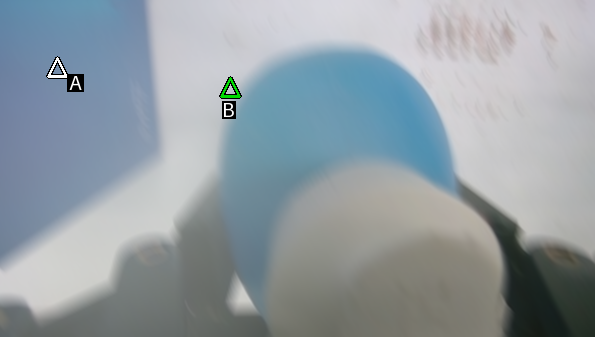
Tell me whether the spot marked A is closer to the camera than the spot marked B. Yes
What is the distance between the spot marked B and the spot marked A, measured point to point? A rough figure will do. Around 14 cm
